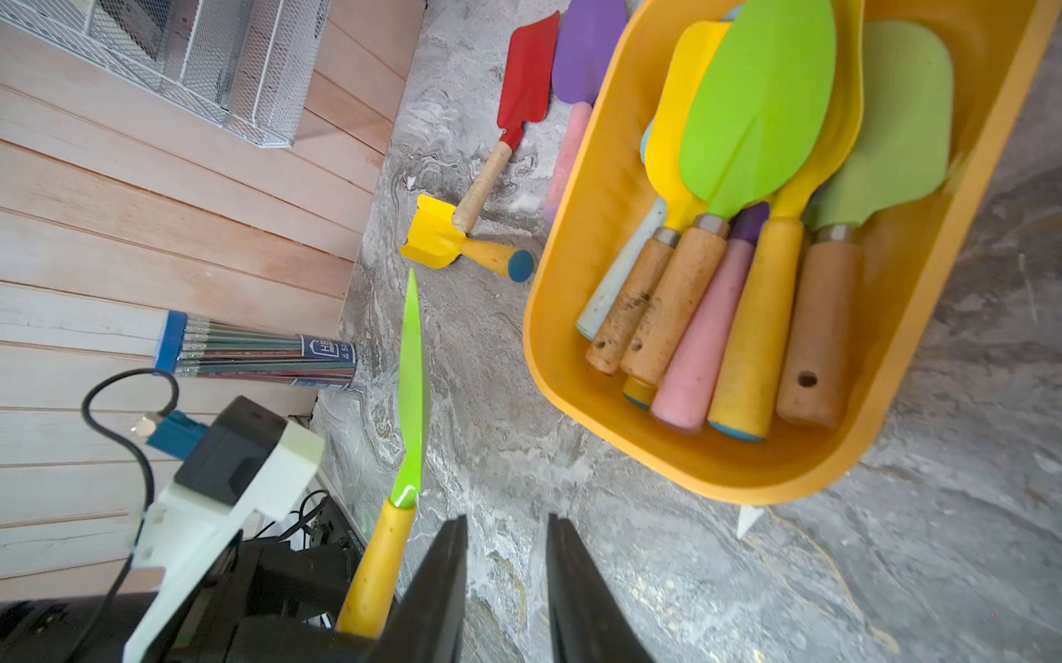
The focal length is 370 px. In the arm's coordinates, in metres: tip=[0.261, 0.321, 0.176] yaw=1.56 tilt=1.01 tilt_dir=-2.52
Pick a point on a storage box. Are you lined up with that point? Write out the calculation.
Storage box: at (765, 477)
Where the gripper would land, going straight down: (708, 488)
Error right in the picture ≈ 0.038 m
Error up in the picture ≈ 0.010 m
Picture right, in the arm's axes = (cos(yaw), sin(yaw)) = (cos(1.56), sin(1.56)) = (0.011, 1.000)
Picture up, in the arm's axes = (-sin(yaw), cos(yaw)) = (-1.000, 0.011)
Move = error right * picture right + error up * picture up = 0.038 * (0.011, 1.000) + 0.010 * (-1.000, 0.011) = (-0.010, 0.038) m
Goal = tip + move = (0.261, 0.321) + (-0.010, 0.038) = (0.251, 0.359) m
Distance to move = sqrt((-0.010)^2 + 0.038^2) = 0.039 m
Lined up (within 0.02 m)? 0.039 >= 0.02, so no
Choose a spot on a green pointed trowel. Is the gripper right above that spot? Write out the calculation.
Green pointed trowel: at (363, 615)
Where the gripper would land, going straight down: (708, 488)
Error right in the picture ≈ -0.116 m
Error up in the picture ≈ -0.051 m
Picture right, in the arm's axes = (cos(yaw), sin(yaw)) = (cos(1.56), sin(1.56)) = (0.011, 1.000)
Picture up, in the arm's axes = (-sin(yaw), cos(yaw)) = (-1.000, 0.011)
Move = error right * picture right + error up * picture up = -0.116 * (0.011, 1.000) + (-0.051) * (-1.000, 0.011) = (0.050, -0.117) m
Goal = tip + move = (0.261, 0.321) + (0.050, -0.117) = (0.311, 0.204) m
Distance to move = sqrt(0.050^2 + (-0.117)^2) = 0.127 m
Lined up (within 0.02 m)? 0.127 >= 0.02, so no
